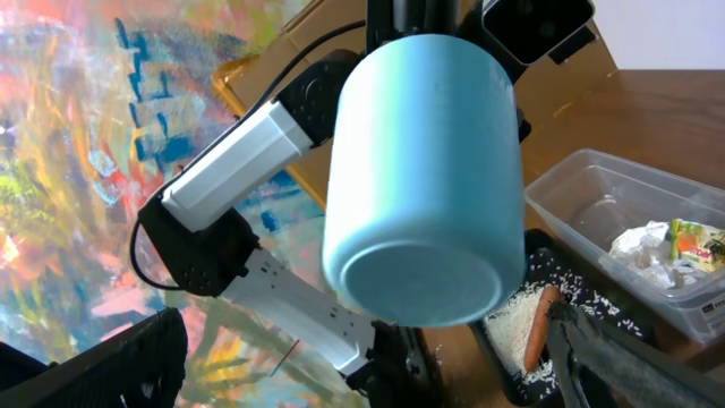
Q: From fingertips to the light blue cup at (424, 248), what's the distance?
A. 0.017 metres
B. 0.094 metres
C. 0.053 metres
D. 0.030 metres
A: D. 0.030 metres
